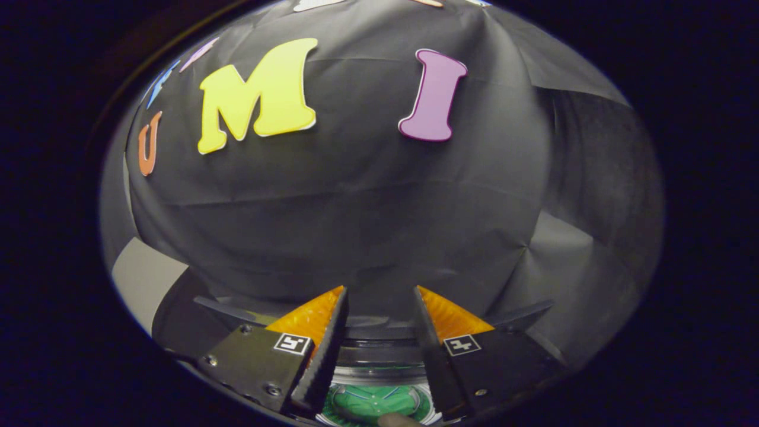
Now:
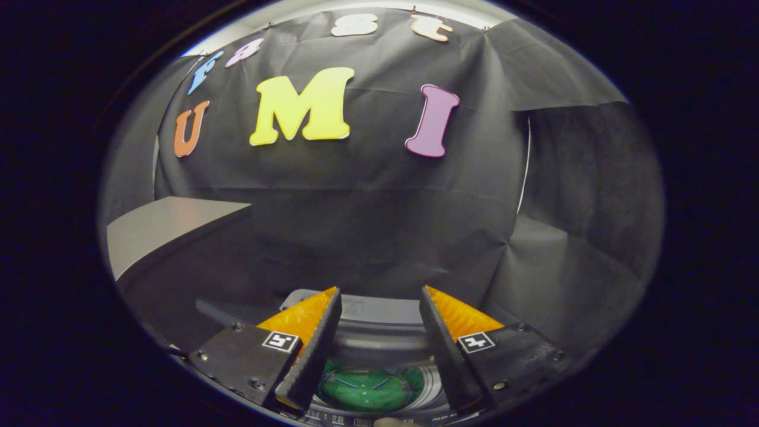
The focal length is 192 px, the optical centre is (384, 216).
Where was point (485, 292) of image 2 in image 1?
[495, 300]
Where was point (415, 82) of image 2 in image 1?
[407, 47]
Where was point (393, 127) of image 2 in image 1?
[379, 105]
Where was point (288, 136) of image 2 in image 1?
[238, 136]
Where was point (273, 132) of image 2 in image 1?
[221, 134]
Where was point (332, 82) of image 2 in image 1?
[287, 58]
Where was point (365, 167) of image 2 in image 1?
[345, 162]
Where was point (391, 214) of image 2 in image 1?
[386, 218]
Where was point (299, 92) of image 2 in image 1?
[245, 79]
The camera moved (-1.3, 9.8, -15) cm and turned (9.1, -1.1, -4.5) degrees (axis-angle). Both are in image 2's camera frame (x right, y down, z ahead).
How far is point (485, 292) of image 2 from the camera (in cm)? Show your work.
Same point in image 1: (495, 300)
Lens distortion: too large to triangulate
Depth by eye ≈ 63.5 cm
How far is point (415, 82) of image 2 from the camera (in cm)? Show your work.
Same point in image 1: (407, 47)
Lens distortion: too large to triangulate
Depth by eye ≈ 48.5 cm
